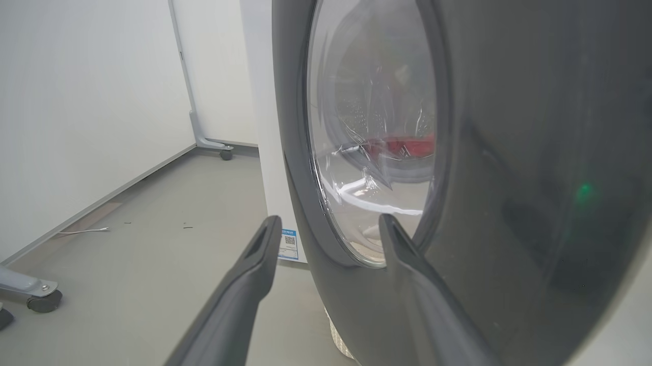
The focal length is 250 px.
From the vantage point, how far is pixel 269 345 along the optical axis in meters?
0.486

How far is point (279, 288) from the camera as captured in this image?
58.4 cm
